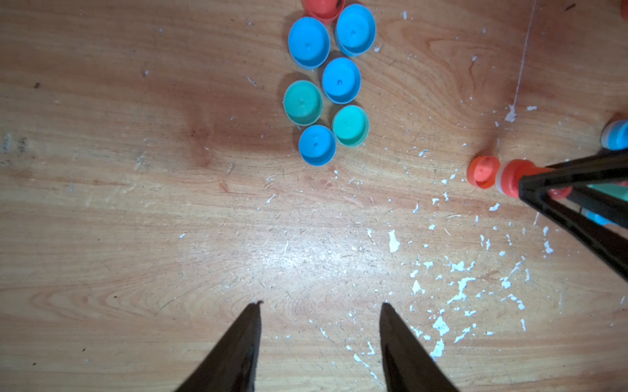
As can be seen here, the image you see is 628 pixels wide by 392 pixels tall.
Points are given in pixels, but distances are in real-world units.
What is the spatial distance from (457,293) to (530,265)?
0.086 metres

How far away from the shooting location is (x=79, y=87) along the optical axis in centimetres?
12.8

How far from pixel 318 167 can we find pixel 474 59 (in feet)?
0.466

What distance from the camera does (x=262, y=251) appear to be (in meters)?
0.171

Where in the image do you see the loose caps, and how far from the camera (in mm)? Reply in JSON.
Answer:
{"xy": [325, 85], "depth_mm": 150}

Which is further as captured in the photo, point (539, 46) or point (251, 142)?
point (539, 46)

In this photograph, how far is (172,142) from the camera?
14.3 centimetres

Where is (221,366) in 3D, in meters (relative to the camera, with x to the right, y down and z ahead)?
(-0.028, 0.048, 0.064)

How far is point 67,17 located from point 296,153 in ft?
0.469

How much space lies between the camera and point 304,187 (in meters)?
0.166

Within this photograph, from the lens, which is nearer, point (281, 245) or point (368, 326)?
point (281, 245)

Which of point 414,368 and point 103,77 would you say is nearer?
point 414,368

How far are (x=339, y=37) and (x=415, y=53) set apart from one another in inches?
2.36

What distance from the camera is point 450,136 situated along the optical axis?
17.9cm

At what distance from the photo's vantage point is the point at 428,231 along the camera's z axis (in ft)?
0.641

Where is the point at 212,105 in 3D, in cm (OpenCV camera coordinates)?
(-6.8, -5.1, 14.2)

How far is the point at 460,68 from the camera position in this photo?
167mm

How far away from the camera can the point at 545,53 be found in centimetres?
17.8
